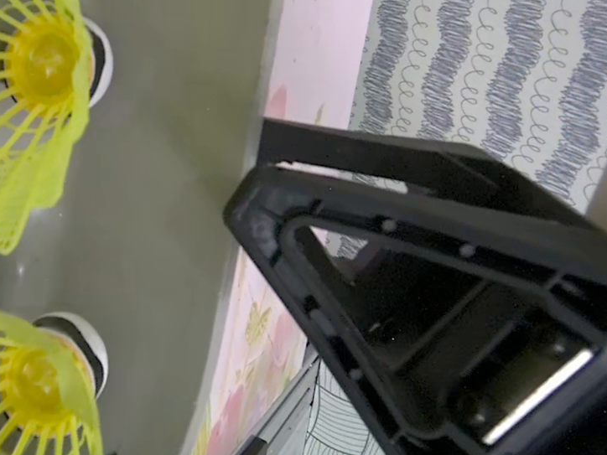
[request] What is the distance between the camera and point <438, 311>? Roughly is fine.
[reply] 17 centimeters
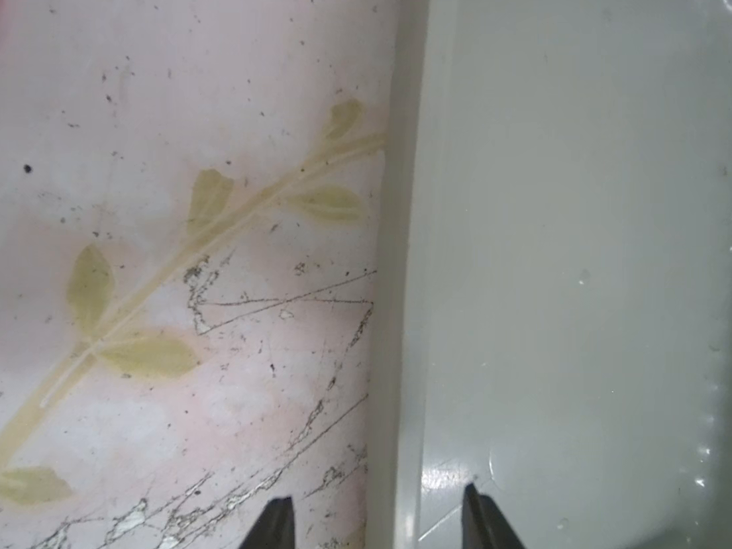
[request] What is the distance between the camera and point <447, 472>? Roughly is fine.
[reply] 19 centimeters
